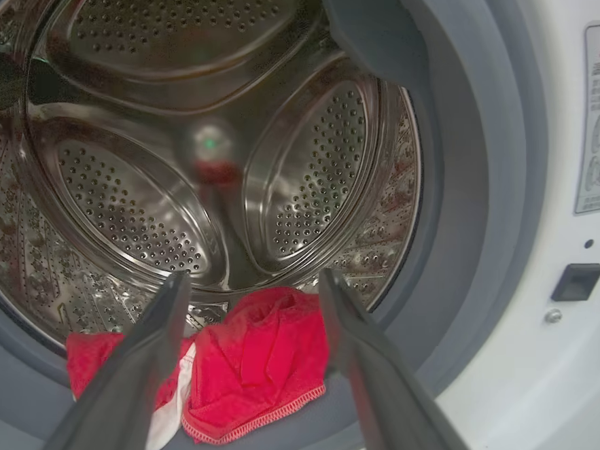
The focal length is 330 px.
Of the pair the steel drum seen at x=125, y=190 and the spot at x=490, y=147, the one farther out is the steel drum seen at x=125, y=190.
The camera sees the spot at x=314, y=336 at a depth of 256 mm.
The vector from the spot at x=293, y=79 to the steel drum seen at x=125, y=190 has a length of 279 mm.
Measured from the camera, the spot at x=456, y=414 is 215 mm away.
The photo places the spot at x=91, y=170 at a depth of 426 mm.
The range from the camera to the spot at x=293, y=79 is 415 mm.
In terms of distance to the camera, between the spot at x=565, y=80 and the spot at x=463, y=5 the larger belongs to the spot at x=565, y=80.
